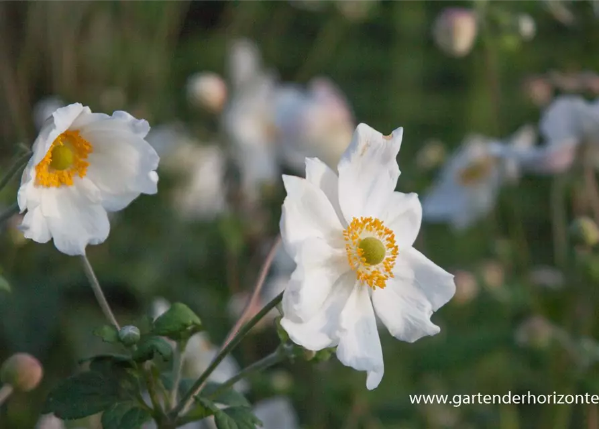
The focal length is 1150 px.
The longest side of the yellow stamen ring @ x=371, y=251 is approximately 2 cm.
Lengthwise, the white petal @ x=361, y=337 comes in at around 3 cm.
Looking through the camera, the green stem @ x=224, y=355 is about 31 cm away.
